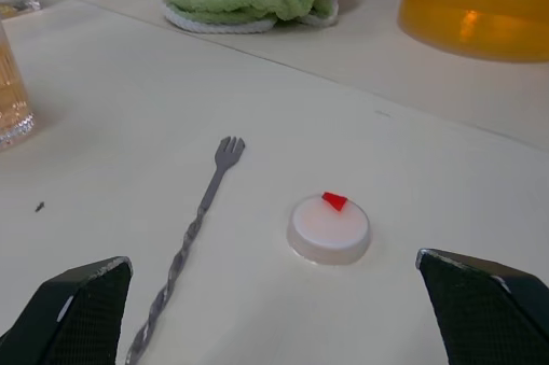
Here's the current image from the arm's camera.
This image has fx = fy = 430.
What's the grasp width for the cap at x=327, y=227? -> Something like 3.8cm.
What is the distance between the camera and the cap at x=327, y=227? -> Approximately 19.3cm.
